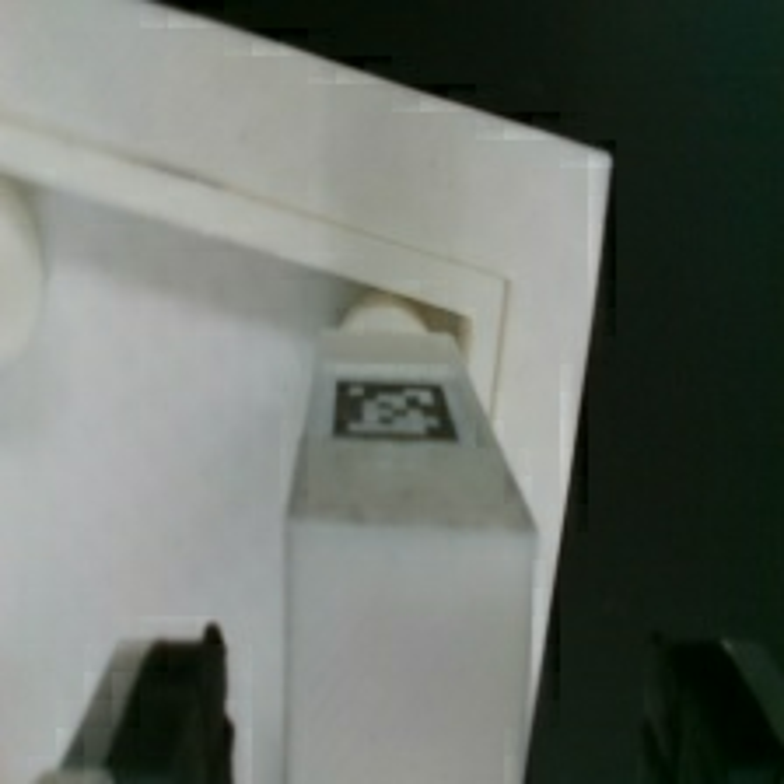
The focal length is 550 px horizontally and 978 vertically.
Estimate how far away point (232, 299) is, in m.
0.158
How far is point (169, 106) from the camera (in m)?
0.127
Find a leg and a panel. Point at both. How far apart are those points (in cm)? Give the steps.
Leg: at (404, 526), depth ≈ 6.7 cm
Panel: at (141, 456), depth ≈ 16.3 cm
Difference across the image ≈ 7.6 cm
Depth difference = 16.3 - 6.7 = 9.6 cm
Total distance = √(difference across the image² + depth difference²) = √(7.6² + 9.6²) = 12.2 cm
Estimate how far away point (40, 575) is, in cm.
16.7
